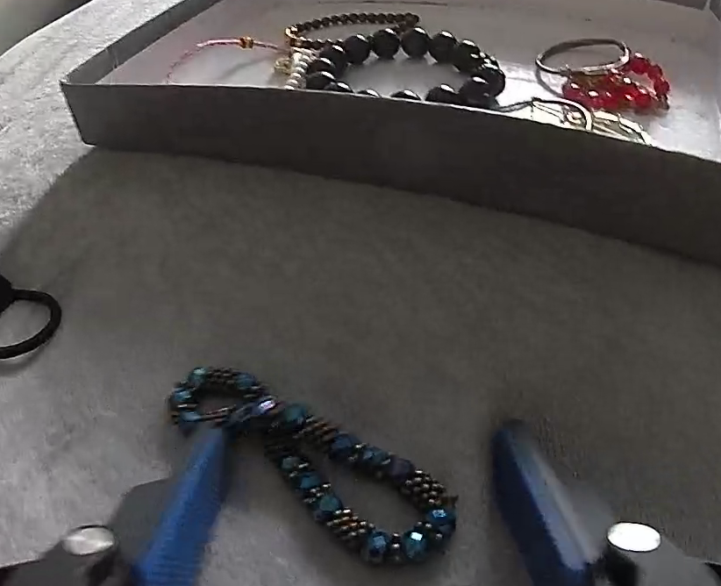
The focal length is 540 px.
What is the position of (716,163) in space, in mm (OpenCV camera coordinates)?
(93, -34, 116)

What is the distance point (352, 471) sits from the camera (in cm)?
11.4

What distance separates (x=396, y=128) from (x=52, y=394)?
13.0cm

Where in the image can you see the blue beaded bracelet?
(315, 460)

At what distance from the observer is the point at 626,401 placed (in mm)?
118

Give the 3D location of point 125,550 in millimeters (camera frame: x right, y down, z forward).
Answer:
(-35, 39, 69)

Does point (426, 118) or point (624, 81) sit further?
point (624, 81)

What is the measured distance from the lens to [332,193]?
183 millimetres

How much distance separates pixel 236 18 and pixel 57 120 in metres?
0.132

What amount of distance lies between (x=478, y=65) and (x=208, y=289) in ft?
0.485

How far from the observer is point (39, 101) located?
315 mm

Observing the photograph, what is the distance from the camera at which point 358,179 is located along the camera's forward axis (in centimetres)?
18.3

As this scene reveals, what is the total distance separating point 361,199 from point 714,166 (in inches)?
4.38

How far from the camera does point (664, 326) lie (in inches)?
5.09

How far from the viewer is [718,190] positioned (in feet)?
0.399

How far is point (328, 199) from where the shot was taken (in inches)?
7.14

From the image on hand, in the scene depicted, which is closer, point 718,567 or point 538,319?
point 718,567

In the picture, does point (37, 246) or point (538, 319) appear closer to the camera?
point (538, 319)
